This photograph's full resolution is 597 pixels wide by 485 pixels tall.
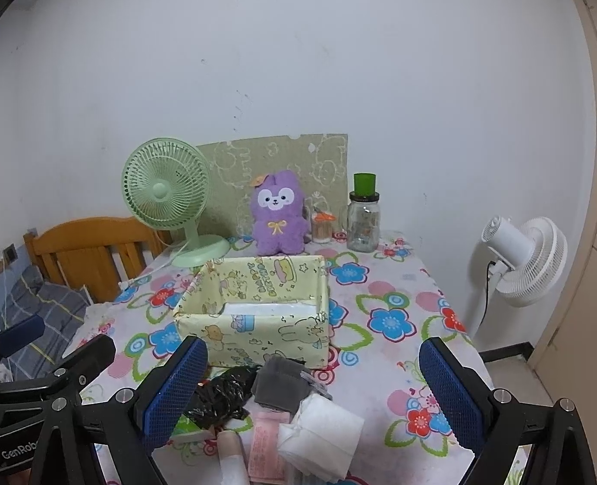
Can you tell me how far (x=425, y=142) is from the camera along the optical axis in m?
0.645

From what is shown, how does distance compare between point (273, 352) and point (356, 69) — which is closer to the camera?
point (273, 352)

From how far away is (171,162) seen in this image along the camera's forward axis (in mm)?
495

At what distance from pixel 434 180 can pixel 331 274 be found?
43.2 cm

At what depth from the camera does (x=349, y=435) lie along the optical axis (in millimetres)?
210

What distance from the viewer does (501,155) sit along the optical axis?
2.054 ft

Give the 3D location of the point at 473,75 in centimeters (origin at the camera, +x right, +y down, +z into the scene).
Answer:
(50.3, -51.2, 54.2)

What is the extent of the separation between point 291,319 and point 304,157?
51.3cm

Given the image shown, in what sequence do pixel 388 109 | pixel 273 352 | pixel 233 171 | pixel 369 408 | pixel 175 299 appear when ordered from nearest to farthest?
pixel 369 408 < pixel 273 352 < pixel 175 299 < pixel 388 109 < pixel 233 171

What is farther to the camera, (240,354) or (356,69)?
(356,69)

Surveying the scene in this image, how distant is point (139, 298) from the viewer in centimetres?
50.6

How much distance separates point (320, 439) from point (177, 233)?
75.9 cm

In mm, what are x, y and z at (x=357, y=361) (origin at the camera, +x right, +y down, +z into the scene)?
(80, 163, 331)

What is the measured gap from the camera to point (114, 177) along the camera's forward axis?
725 mm

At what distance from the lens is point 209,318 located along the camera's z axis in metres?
0.294

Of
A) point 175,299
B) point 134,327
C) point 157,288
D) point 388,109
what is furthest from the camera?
point 388,109

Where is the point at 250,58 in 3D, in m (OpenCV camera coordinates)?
(-0.134, -0.497, 0.584)

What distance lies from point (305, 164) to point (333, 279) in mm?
335

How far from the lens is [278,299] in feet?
1.471

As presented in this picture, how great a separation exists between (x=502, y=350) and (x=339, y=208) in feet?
3.743

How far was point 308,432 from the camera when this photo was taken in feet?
0.649

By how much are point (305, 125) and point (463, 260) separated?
660 mm

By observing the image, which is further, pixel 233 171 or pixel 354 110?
pixel 233 171
